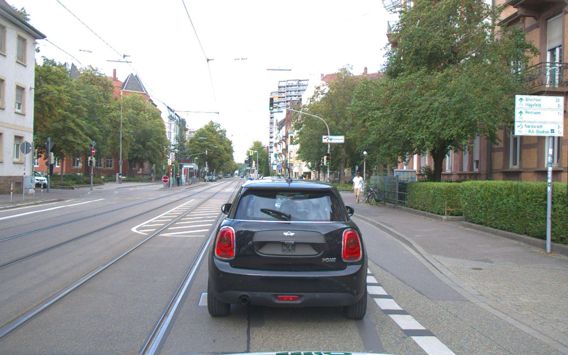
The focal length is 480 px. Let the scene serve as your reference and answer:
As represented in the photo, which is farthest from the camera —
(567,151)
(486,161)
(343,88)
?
(343,88)

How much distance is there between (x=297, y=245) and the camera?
4.62m

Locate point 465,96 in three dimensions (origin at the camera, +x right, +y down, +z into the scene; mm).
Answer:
(5736, -2413, 15515)

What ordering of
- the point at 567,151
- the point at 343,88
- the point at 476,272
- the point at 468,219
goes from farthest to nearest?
the point at 343,88
the point at 567,151
the point at 468,219
the point at 476,272

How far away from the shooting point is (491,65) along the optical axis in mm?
16530

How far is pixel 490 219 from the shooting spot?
41.1 ft

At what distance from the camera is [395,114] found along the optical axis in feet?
59.4

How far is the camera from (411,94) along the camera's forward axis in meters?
17.8

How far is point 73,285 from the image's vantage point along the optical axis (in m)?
6.47

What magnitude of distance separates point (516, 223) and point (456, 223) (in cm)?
353

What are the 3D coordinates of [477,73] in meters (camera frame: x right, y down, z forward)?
(6.61, -3.39, 16.75)

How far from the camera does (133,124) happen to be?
3082 inches

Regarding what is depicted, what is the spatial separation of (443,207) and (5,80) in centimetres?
2591

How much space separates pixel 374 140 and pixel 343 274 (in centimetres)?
1540

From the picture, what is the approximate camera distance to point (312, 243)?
464cm

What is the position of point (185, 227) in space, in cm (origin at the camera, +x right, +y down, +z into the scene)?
(-304, 147, 1405)

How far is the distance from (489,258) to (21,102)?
30.8 metres

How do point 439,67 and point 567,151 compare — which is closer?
point 567,151

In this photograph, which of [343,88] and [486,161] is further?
[343,88]

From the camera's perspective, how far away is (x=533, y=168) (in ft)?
64.6

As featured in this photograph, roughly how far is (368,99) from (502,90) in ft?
17.0

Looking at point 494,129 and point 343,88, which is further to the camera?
point 343,88

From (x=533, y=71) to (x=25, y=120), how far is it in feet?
96.7
